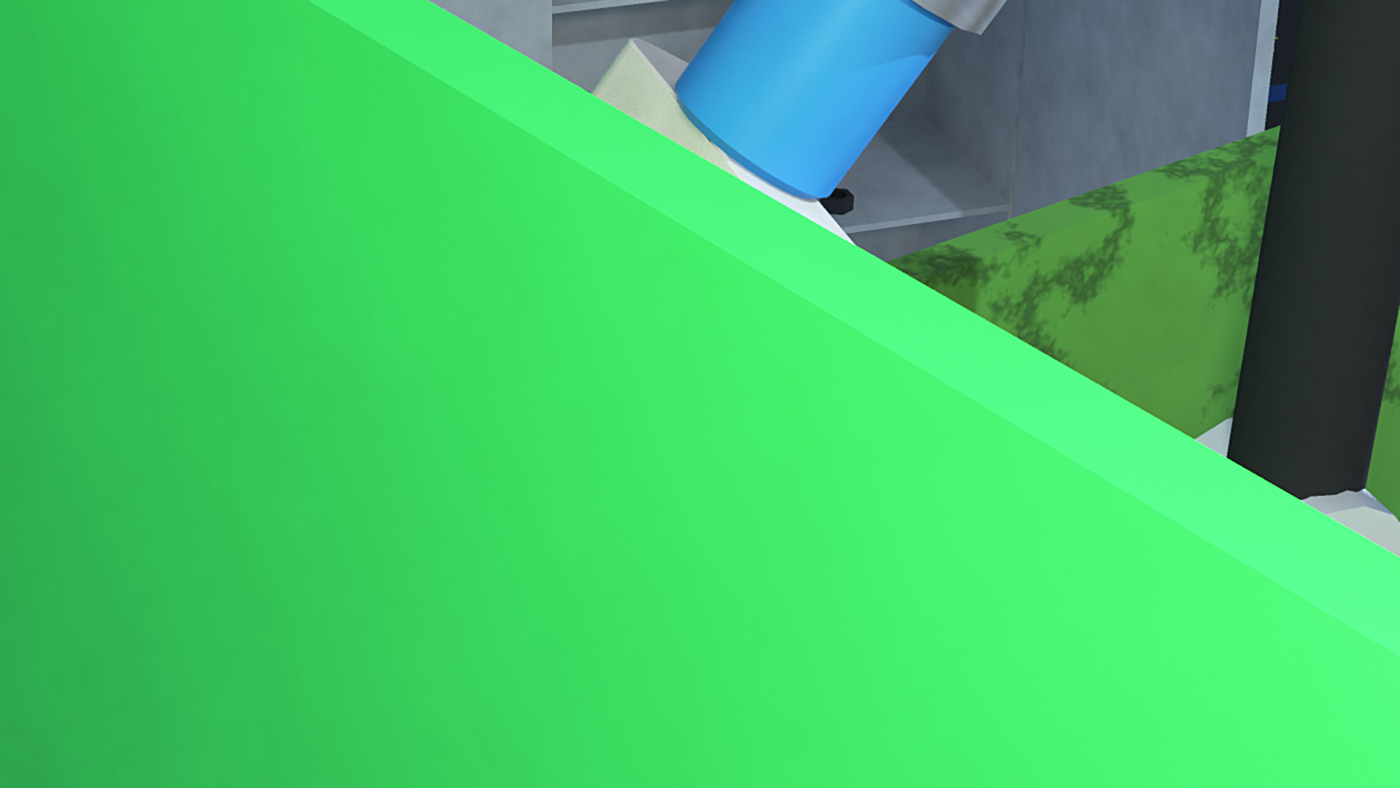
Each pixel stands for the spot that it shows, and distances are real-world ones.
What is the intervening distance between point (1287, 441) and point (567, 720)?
2.018ft

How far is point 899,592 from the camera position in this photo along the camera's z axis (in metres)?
0.551

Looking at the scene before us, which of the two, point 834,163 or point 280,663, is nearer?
point 280,663

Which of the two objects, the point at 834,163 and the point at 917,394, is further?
the point at 834,163

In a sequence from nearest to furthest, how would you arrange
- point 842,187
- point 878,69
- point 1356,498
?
1. point 878,69
2. point 1356,498
3. point 842,187

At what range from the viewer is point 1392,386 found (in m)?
1.503

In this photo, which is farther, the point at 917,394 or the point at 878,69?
the point at 878,69

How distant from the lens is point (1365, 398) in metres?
1.215

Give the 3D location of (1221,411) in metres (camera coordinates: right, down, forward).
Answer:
(0.231, 0.008, 1.428)

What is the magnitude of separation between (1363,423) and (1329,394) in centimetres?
2.3

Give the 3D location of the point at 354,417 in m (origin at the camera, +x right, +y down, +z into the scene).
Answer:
(-0.075, 0.005, 0.697)

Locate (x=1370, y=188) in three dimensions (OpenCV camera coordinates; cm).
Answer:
(24.3, -7.5, 116.7)

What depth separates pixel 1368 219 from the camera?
1.173m

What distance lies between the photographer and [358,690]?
2.413 feet

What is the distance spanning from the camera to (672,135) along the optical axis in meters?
0.893

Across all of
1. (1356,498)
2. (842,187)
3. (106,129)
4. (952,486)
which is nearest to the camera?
(952,486)

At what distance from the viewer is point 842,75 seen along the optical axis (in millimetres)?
866

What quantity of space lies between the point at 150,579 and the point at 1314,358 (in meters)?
0.537

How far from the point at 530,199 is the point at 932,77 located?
2397mm

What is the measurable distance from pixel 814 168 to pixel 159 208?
20.6 centimetres

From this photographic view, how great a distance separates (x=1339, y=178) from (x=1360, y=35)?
5.5 centimetres

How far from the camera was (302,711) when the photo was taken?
2.505ft

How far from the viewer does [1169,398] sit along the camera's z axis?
140.1cm
